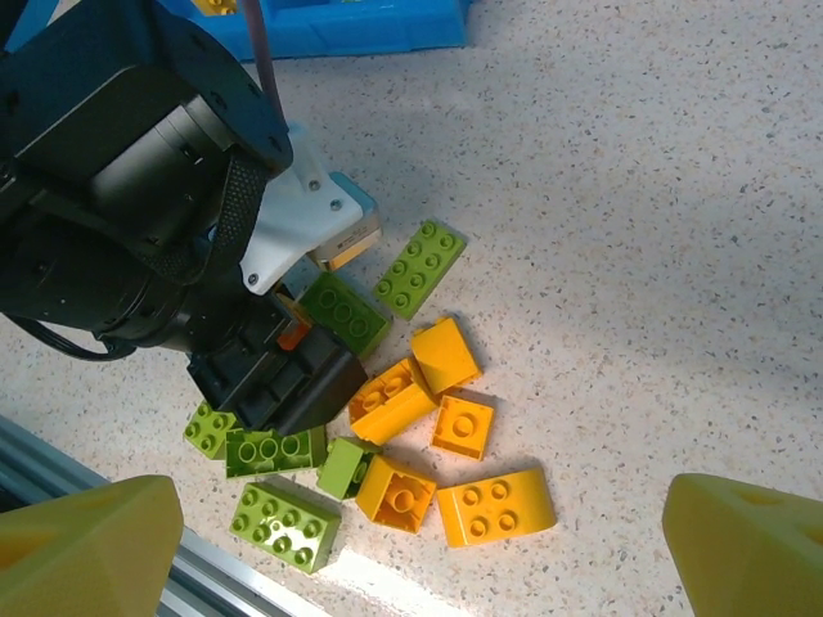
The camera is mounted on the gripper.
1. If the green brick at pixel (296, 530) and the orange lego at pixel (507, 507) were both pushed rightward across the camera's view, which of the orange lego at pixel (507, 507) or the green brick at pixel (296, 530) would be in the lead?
The orange lego
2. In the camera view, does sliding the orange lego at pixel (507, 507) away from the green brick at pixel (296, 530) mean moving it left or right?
Right
